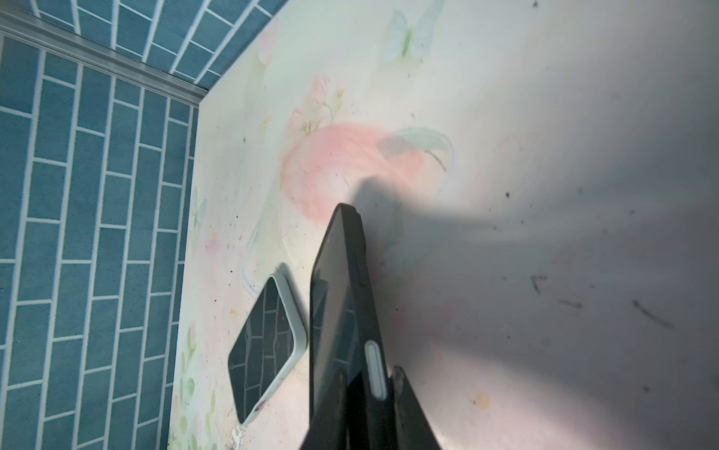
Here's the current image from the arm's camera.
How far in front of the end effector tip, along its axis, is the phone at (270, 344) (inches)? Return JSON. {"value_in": 3.8}
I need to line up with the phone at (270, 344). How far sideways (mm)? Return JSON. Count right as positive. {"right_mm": -80}
